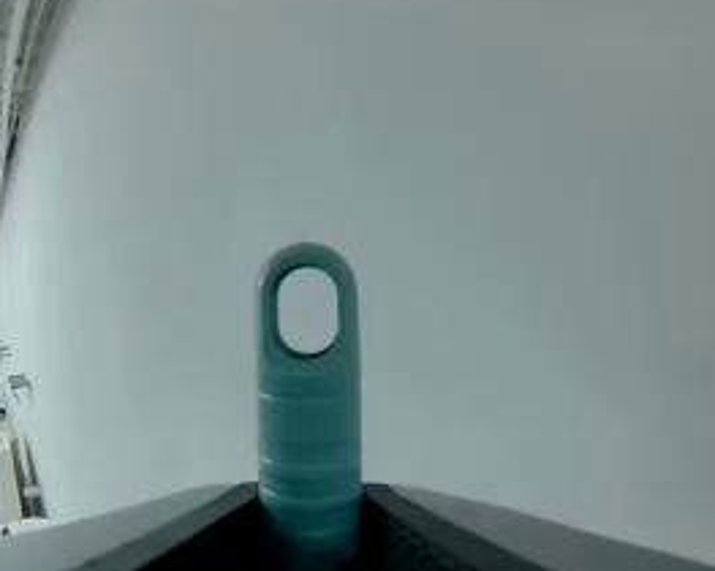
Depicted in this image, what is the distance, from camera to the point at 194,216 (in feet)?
1.44

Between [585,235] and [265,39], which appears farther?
[265,39]

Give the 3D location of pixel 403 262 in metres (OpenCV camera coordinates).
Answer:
(0.029, -0.014, 0.259)

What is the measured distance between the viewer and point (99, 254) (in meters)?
0.68

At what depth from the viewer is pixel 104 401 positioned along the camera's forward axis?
66.9 cm

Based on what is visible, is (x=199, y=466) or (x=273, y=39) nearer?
(x=273, y=39)

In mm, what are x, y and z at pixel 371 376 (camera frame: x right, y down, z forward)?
(10, 62, 276)

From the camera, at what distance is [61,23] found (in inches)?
44.58

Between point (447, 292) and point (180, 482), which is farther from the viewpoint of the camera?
point (180, 482)

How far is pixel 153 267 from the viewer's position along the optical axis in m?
0.51

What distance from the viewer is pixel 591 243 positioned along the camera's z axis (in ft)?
0.61

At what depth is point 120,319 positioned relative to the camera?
598 millimetres

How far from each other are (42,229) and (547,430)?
4.890 ft

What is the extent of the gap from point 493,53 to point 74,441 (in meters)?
1.16

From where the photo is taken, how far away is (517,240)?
0.693 feet

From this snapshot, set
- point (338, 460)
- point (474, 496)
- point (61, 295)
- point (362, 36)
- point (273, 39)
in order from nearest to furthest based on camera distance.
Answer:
point (338, 460) < point (474, 496) < point (362, 36) < point (273, 39) < point (61, 295)

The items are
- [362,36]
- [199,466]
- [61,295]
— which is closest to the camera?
[362,36]

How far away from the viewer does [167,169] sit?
488 millimetres

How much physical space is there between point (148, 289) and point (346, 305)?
0.52m

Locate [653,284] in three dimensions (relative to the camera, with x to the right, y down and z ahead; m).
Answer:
(0.136, 0.000, 0.168)

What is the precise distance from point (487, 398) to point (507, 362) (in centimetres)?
2.4

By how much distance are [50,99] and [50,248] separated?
0.59 m

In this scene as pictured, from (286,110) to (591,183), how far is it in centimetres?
25.0
